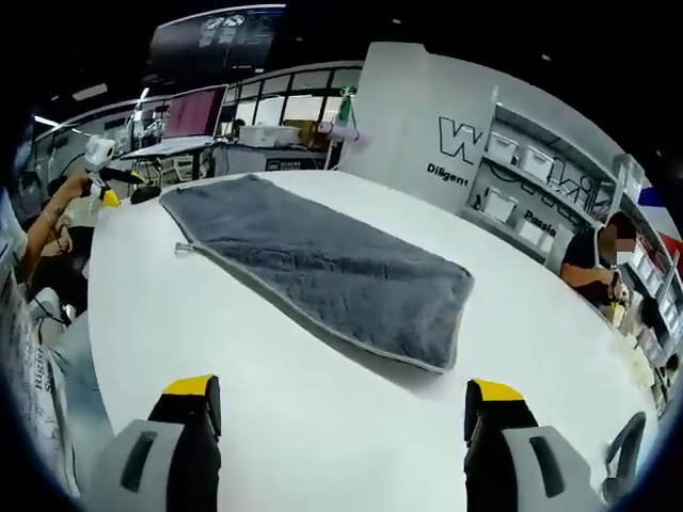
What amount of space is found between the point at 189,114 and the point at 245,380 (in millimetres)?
1022

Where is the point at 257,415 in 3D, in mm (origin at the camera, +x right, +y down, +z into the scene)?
(-63, 103, 134)

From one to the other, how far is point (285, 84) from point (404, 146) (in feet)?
10.571

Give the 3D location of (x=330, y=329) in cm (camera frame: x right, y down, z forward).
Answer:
(-1.2, 5.1, 20.8)

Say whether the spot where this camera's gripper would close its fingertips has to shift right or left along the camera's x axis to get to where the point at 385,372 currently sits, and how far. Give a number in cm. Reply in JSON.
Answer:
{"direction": "right", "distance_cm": 2.8}

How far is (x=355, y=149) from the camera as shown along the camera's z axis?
2.612 m

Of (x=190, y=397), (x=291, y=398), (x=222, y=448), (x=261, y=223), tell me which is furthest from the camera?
(x=261, y=223)

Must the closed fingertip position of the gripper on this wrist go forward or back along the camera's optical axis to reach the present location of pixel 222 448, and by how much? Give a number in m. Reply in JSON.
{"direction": "back", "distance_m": 0.025}

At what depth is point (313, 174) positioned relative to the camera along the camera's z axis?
3.137 ft

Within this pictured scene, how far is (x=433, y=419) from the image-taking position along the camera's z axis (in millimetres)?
155

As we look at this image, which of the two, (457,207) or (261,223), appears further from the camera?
(457,207)

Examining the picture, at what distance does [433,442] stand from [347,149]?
3092 mm

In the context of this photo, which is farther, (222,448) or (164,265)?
(164,265)

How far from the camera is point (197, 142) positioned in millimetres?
593

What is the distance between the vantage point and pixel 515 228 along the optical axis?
5.740ft

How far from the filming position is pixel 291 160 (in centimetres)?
225.8

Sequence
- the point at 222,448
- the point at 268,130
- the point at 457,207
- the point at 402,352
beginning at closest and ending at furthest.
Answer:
1. the point at 222,448
2. the point at 402,352
3. the point at 268,130
4. the point at 457,207

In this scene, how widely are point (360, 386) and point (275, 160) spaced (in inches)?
96.17

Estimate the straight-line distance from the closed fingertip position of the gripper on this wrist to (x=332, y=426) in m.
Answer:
0.062

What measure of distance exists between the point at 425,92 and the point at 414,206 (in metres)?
2.307

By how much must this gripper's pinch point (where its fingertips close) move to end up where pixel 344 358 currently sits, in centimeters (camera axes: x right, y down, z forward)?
(-1.1, 2.2, 7.0)

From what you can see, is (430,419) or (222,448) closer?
(222,448)

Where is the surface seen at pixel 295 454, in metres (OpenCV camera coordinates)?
(-0.033, 0.123, 0.115)

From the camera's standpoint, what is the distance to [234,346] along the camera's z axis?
17.9 centimetres

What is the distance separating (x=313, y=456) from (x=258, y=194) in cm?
54.1

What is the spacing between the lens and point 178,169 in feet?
5.902

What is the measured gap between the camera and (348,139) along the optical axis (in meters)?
2.214
